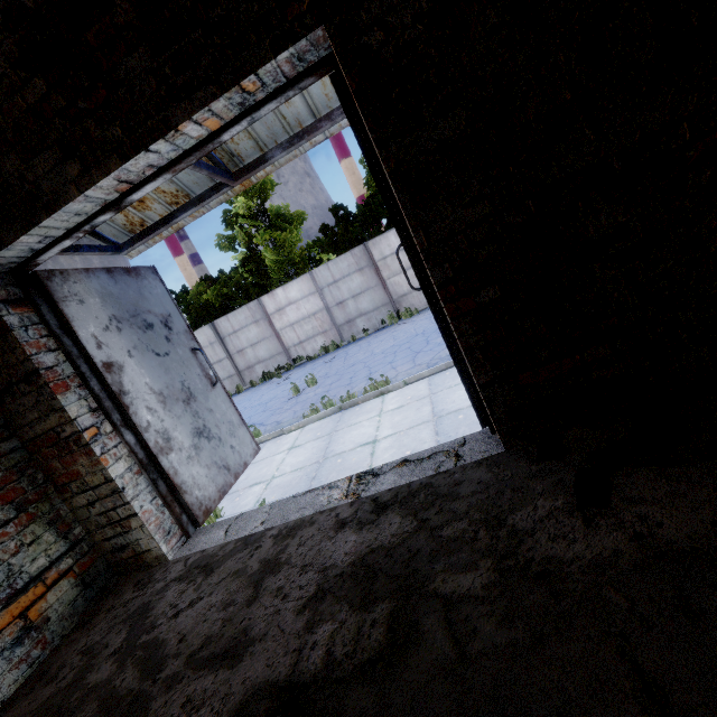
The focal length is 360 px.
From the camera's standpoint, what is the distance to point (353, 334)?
17078mm

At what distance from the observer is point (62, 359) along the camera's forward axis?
2408 mm

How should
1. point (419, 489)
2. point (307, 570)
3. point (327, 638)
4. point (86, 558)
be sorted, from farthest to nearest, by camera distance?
point (86, 558), point (419, 489), point (307, 570), point (327, 638)

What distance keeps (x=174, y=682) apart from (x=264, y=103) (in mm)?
2720

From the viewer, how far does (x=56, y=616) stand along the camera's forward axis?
2250mm

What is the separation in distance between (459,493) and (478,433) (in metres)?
0.55

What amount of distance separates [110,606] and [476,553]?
2.41m

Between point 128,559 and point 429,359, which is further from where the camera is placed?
point 429,359

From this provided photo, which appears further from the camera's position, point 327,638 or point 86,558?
point 86,558

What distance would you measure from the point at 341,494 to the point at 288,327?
1574 cm

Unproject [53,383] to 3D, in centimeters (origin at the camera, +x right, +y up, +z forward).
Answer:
(-195, -16, 229)

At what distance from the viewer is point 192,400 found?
3.27 meters

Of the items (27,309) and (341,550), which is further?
(27,309)

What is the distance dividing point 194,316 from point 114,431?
2091cm

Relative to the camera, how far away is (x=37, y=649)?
211 centimetres

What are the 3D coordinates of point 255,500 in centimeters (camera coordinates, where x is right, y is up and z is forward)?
(-163, -226, 571)

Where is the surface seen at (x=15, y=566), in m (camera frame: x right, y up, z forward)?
(-2.08, -1.26, 2.17)

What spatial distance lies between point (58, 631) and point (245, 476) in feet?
15.4

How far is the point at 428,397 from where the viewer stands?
641 centimetres

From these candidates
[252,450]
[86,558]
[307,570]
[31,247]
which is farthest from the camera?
[252,450]

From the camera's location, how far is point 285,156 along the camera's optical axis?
3.46 metres

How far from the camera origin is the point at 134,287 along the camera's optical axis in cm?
317

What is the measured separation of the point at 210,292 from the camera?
1980 centimetres
